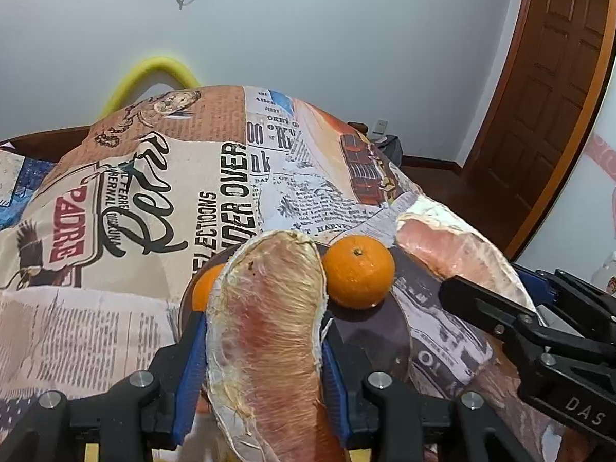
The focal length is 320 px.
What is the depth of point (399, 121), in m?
1.730
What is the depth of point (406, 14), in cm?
123.3
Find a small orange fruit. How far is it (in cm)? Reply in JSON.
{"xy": [360, 266], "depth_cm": 25.0}
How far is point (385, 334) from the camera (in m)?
0.256
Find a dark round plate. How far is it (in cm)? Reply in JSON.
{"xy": [380, 329], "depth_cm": 26.1}
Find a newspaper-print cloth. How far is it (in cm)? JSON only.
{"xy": [180, 176], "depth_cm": 44.3}
